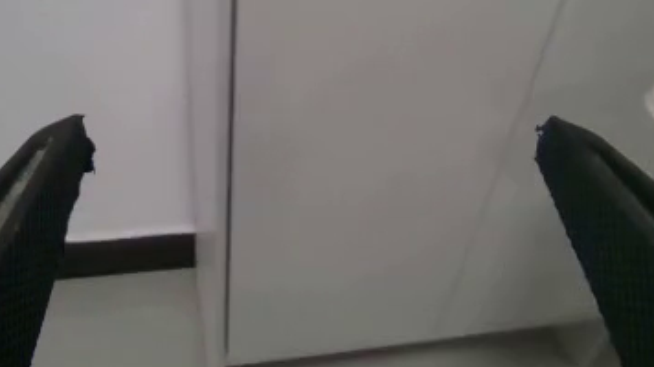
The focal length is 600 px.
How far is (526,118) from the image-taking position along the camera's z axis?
42.1 centimetres

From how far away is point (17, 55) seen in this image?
1.638 ft

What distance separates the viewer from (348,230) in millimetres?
448

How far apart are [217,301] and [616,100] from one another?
32.5cm

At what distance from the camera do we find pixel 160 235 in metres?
0.675

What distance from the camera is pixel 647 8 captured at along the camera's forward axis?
0.388m

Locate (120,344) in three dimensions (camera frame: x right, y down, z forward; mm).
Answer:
(-228, 176, 637)

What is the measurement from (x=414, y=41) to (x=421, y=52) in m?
0.011

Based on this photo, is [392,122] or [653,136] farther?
[653,136]

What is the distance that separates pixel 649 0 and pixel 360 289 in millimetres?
293

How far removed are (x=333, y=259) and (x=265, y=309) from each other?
72 mm

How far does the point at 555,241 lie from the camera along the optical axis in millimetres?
541

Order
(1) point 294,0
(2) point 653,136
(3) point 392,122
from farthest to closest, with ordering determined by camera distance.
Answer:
(2) point 653,136
(3) point 392,122
(1) point 294,0

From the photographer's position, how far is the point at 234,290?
45.5 centimetres

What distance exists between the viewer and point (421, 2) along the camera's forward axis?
334 mm

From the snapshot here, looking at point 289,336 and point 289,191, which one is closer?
point 289,191

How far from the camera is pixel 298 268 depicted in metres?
0.463

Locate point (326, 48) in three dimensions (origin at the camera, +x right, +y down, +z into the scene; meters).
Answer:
(-0.002, -0.076, 0.333)

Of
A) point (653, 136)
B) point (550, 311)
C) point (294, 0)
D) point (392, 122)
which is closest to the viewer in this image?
point (294, 0)

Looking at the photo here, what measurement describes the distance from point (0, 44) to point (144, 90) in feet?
0.433

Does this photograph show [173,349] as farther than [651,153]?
Yes

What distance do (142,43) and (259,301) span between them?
0.837 ft

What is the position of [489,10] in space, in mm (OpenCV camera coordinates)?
(93, -101, 351)
